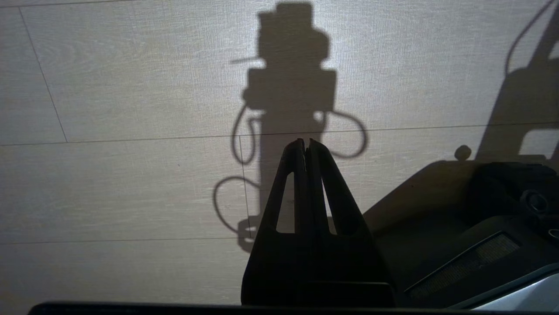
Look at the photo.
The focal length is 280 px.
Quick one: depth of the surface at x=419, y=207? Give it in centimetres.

I'd say 49.3 cm.

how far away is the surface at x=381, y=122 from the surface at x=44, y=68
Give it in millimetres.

~516 mm

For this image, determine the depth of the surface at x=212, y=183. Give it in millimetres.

Close to 484 mm.

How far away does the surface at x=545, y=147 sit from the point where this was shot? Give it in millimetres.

About 449 mm.

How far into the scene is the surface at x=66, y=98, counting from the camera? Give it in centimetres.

Around 43.5 cm.

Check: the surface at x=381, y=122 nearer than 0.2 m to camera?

No.

